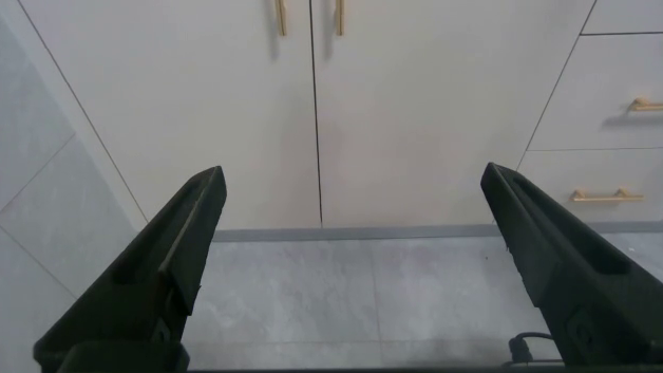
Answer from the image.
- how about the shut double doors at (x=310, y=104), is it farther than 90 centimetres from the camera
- no
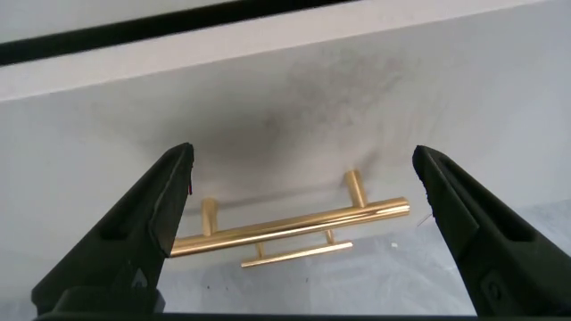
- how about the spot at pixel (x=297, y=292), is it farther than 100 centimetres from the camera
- no
